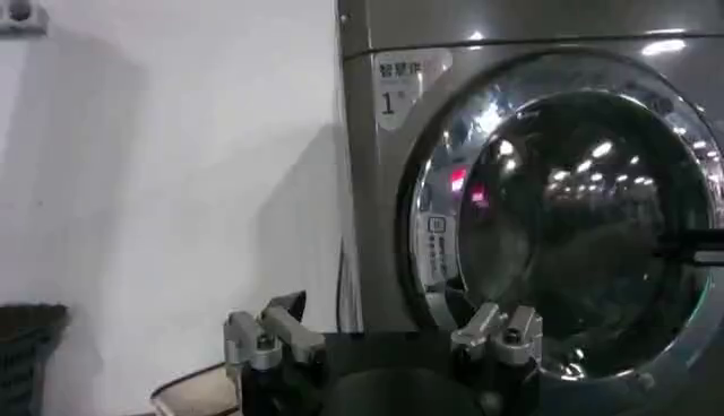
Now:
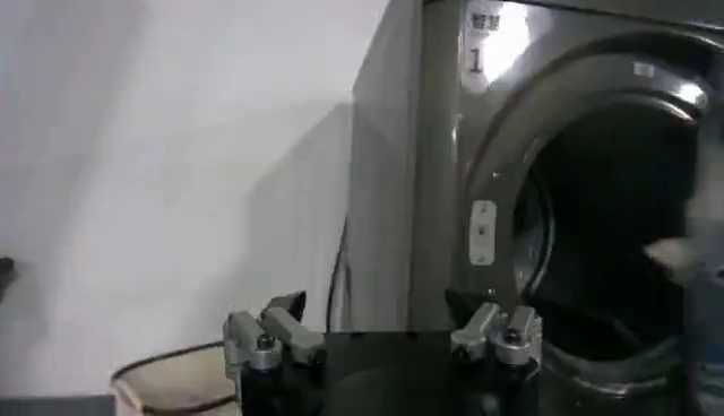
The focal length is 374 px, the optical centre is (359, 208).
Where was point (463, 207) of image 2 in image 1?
[395, 226]
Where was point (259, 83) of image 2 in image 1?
[249, 120]
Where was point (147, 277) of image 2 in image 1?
[176, 306]
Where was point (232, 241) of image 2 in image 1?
[244, 265]
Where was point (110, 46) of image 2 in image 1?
[118, 110]
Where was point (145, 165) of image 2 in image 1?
[161, 208]
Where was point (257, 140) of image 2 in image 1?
[254, 172]
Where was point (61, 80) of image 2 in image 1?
[83, 146]
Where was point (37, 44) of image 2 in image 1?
[61, 119]
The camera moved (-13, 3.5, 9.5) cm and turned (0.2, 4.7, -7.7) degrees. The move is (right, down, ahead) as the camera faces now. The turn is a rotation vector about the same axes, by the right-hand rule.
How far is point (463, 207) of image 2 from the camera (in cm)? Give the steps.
Match in image 1: (395, 226)
Lens distortion: small
Corrected for the turn = (395, 226) rotated by (-0.2, -4.7, 7.7) degrees = (361, 230)
Parallax in x = 361 − 463 = -102 px
Pixels from centre = 361 − 359 = 2 px
Depth = (focal length × move right − pixels from centre × move ahead) / parallax = (374 × (-13) − 2 × 9.5) / (-102) = (-4862 − 19) / (-102) = -4881 / (-102) = 47.9 cm
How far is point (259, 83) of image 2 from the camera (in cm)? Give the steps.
Match in image 1: (249, 120)
Lens distortion: small
Corrected for the turn = (249, 120) rotated by (-0.2, -4.7, 7.7) degrees = (228, 103)
Parallax in x = 228 − 259 = -31 px
Pixels from centre = 228 − 359 = -131 px
Depth = (focal length × move right − pixels from centre × move ahead) / parallax = (374 × (-13) − (-131) × 9.5) / (-31) = (-4862 − (-1244.5)) / (-31) = -3617.5 / (-31) = 116.7 cm
